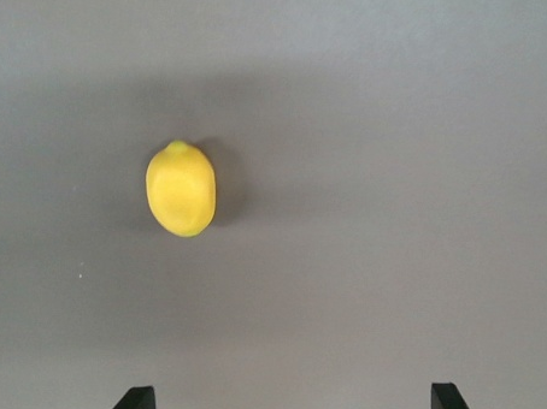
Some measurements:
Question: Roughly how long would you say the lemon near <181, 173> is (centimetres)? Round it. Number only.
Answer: 9

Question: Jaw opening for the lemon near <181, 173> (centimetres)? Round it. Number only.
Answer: 6

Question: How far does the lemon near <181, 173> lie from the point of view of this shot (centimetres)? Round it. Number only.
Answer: 41

